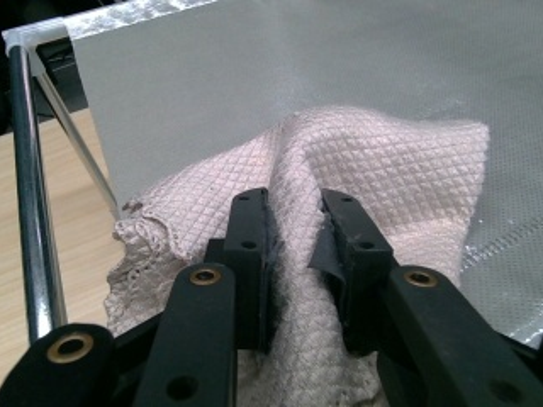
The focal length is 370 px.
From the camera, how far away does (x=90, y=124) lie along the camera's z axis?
1.550 ft

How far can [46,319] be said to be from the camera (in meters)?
0.08

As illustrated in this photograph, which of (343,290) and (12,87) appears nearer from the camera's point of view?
(343,290)

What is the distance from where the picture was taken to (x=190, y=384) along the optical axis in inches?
1.99

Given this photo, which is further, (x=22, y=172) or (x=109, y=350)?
(x=22, y=172)

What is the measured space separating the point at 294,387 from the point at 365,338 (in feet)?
0.06

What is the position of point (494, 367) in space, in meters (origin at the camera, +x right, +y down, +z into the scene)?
(0.031, 0.023, 0.052)

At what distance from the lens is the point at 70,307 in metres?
0.30

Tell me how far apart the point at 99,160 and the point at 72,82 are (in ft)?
5.24

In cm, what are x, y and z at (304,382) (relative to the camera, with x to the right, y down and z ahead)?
(0.7, 3.8, 7.8)

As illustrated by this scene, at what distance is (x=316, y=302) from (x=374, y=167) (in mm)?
62

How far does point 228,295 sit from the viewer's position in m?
0.07

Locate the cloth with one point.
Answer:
(403, 170)

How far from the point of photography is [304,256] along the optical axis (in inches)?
3.58

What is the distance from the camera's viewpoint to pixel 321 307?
0.277 feet

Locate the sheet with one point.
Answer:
(377, 58)

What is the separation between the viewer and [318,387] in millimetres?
78

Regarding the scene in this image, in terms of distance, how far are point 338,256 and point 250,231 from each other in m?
0.02

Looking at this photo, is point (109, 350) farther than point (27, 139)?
No
